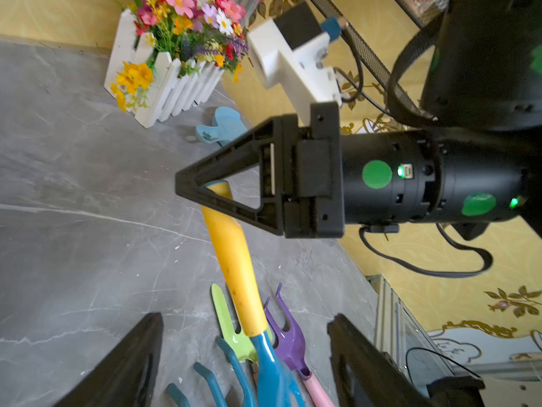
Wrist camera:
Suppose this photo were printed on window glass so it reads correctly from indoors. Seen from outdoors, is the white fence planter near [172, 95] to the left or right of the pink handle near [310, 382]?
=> right
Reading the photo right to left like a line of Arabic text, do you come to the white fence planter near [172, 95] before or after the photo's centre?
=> after
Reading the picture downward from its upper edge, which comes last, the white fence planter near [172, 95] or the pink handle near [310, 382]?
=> the pink handle
